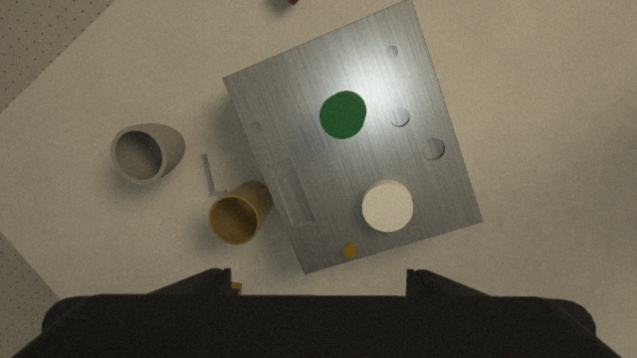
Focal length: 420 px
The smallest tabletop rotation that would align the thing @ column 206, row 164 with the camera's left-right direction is 80 deg.
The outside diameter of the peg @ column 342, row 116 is 3.2 cm.
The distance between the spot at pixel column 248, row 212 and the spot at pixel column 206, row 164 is 6.5 cm.
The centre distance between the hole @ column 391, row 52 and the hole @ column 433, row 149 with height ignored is 8.1 cm.
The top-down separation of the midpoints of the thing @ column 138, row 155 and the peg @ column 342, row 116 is 19.4 cm.
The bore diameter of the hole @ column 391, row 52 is 0.9 cm.
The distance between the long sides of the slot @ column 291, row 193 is 2.1 cm.
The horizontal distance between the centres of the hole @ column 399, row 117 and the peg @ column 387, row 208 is 7.1 cm.
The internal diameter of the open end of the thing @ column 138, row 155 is 4.6 cm.
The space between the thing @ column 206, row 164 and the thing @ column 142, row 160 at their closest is 1.6 cm.
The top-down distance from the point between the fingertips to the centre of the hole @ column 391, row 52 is 8.8 cm.
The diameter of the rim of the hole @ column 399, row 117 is 1.5 cm.
